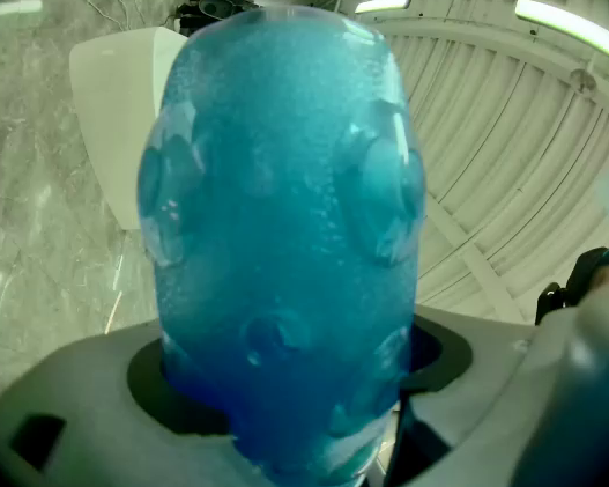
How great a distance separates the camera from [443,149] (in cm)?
129.6

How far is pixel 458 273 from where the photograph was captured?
1374 millimetres

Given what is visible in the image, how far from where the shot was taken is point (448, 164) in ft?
4.218

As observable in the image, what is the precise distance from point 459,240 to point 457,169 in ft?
2.169

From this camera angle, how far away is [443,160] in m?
1.323

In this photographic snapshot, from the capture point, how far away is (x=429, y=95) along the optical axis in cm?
121.4

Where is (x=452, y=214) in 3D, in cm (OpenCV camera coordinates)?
(142.2, -24.0, 136.2)

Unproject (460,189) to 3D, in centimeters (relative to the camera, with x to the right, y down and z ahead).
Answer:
(145.8, -46.3, 124.6)

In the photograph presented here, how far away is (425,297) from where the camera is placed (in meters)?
1.719

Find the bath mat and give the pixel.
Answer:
(281,253)

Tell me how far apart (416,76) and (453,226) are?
1731 mm

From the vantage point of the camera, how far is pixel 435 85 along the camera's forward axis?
1110 mm

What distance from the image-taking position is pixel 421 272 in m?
1.738
